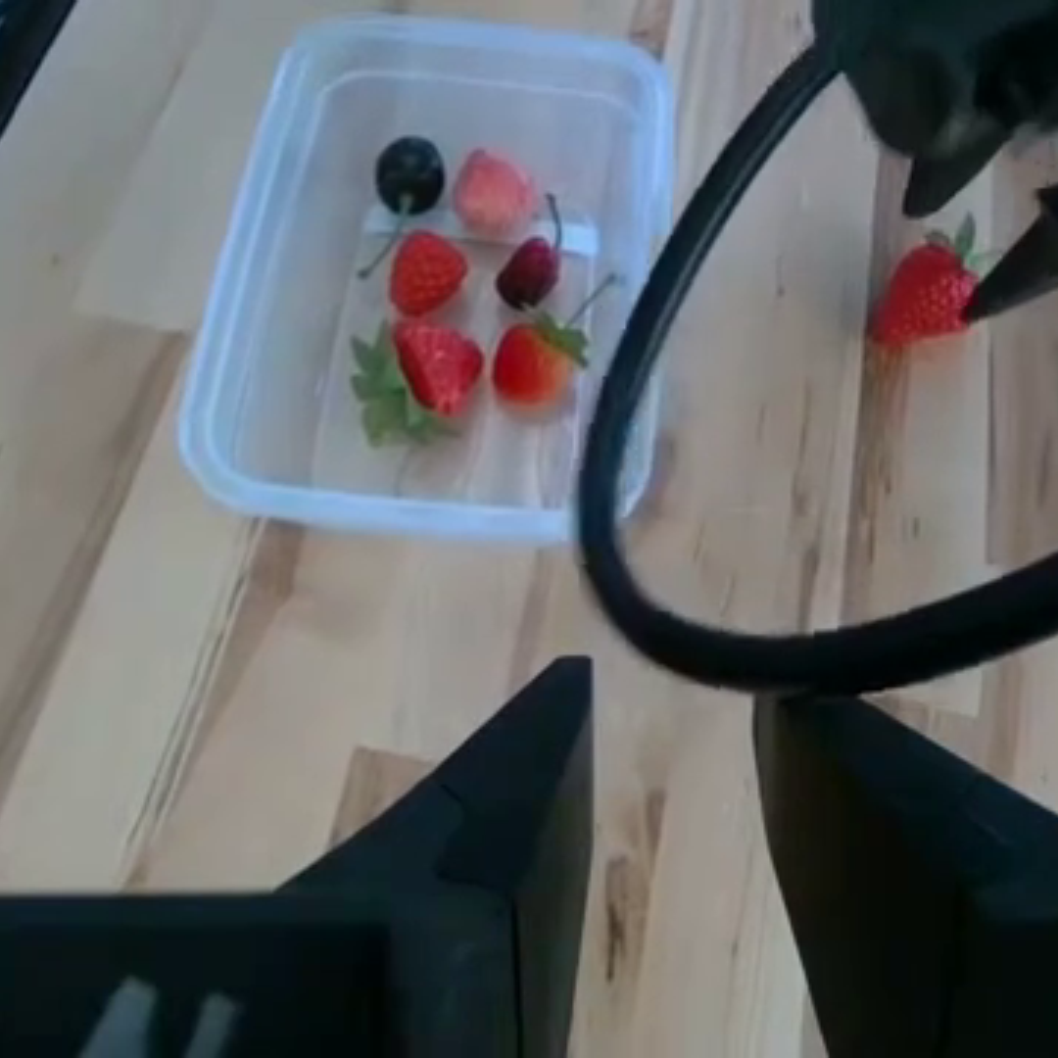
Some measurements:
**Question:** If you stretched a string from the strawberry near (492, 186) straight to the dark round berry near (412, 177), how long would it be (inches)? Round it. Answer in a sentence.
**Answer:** The straight-line distance between the strawberry near (492, 186) and the dark round berry near (412, 177) is 1 inch.

